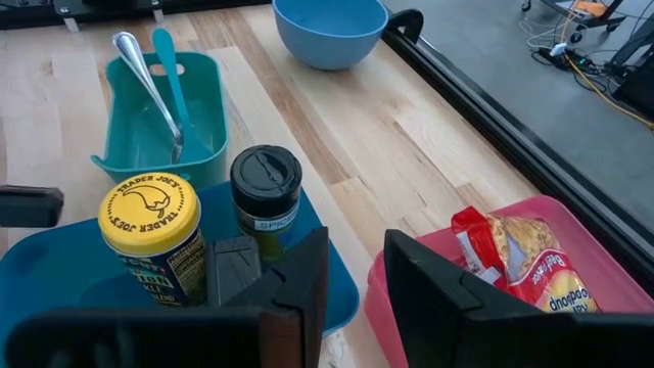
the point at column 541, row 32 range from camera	267.3 cm
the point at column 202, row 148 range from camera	34.4 cm
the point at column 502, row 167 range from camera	39.5 cm
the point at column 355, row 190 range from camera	34.3 cm
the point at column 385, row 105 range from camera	43.4 cm
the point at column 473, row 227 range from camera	22.4 cm
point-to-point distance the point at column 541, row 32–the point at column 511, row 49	49.0 cm
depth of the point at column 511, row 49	245.0 cm
